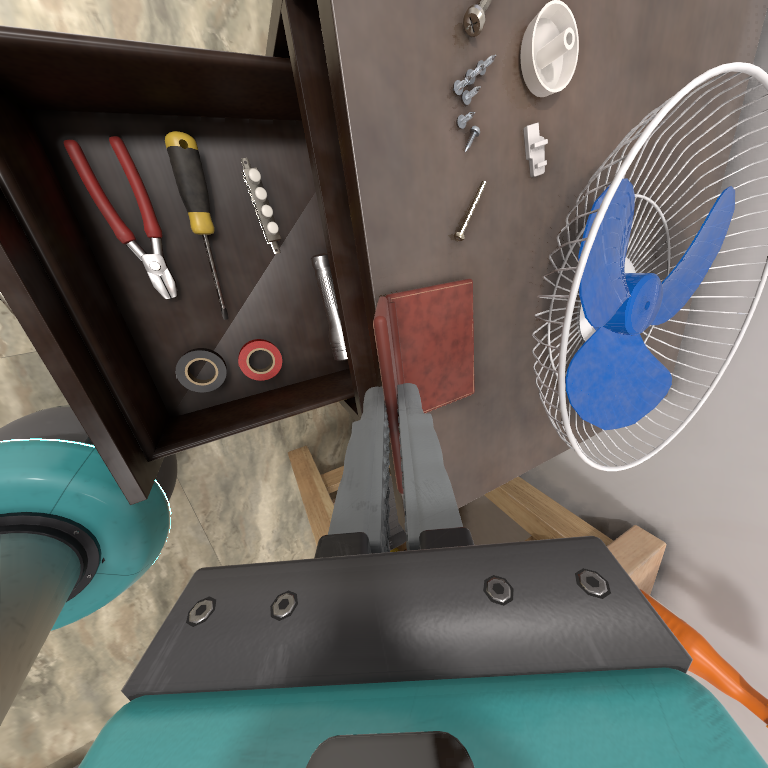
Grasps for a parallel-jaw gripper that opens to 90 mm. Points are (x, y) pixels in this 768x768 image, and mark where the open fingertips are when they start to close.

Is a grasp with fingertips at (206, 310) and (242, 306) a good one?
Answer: No

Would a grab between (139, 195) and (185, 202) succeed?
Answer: No

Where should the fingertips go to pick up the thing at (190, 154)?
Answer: [[167, 214], [230, 206]]

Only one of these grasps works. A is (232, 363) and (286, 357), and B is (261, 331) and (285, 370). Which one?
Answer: A

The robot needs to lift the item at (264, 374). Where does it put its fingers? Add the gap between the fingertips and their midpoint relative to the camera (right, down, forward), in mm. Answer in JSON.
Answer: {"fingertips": [[232, 366], [286, 351]], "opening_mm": 83, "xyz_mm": [-195, -40, 464]}

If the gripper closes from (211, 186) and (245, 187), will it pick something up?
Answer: No

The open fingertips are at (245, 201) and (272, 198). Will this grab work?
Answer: Yes

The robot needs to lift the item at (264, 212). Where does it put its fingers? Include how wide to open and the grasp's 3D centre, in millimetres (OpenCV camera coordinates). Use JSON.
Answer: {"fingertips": [[247, 210], [276, 204]], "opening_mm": 39, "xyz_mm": [-167, -242, 403]}

